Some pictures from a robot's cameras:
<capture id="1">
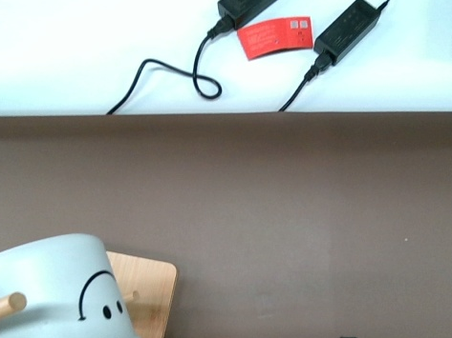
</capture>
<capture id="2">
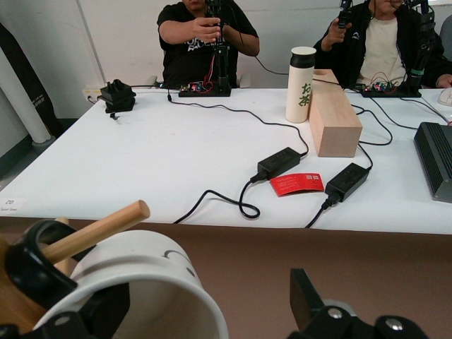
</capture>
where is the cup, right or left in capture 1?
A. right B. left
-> B. left
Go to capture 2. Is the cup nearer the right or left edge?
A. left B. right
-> B. right
